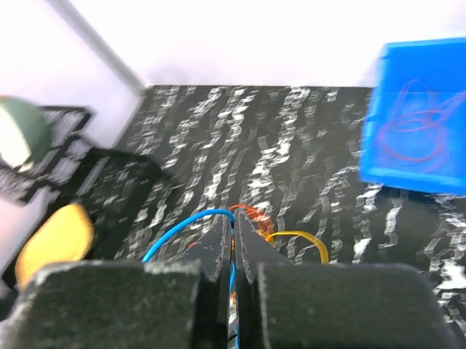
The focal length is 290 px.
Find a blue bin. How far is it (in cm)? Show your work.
Location: (413, 145)
Endpoints: (412, 41), (412, 189)
Apparent size = 189 - 41 = 148 px
Real size ≈ 25.3 cm
Depth = focal length · real size / apparent size = 290 · 25.3 / 148 = 49.6 cm
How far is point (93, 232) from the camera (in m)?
0.670
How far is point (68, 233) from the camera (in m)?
0.669
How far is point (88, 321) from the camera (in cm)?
3.0
